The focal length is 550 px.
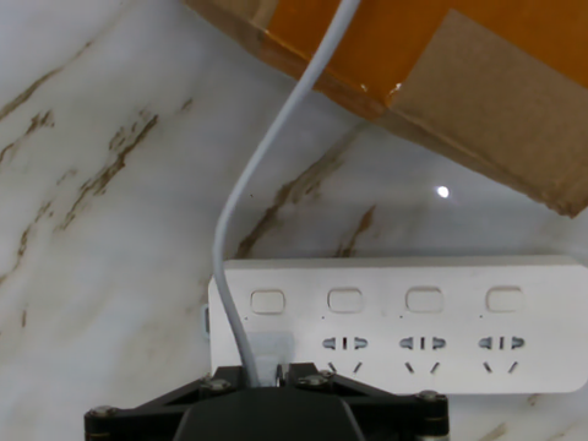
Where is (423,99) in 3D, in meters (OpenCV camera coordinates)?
(0.040, -0.038, 0.176)

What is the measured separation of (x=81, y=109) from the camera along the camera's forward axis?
31.5 cm

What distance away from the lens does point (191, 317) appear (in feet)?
1.109

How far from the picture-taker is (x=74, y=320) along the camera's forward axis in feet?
1.107

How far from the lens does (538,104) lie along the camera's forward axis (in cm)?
17.0

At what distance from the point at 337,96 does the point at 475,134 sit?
0.158 ft

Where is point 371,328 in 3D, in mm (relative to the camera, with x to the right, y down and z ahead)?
(43, 60, 309)

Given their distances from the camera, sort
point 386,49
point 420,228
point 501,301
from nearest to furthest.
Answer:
point 386,49 → point 501,301 → point 420,228

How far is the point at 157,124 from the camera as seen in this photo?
31.7 cm

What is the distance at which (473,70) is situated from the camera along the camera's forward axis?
0.170m

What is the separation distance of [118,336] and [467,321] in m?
0.207

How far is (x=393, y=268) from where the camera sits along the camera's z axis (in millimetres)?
304

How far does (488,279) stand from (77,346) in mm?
247

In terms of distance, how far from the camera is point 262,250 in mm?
331

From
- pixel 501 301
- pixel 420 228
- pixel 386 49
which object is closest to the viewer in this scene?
pixel 386 49

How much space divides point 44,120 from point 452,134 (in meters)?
0.239

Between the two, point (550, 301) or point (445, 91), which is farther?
point (550, 301)

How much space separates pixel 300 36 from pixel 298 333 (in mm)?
181

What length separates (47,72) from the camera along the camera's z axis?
12.24 inches

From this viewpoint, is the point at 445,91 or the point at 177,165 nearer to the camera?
the point at 445,91

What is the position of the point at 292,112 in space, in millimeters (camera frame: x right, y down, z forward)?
(-1, -60, 309)

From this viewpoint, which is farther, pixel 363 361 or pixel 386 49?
pixel 363 361

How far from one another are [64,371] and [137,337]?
0.053 m
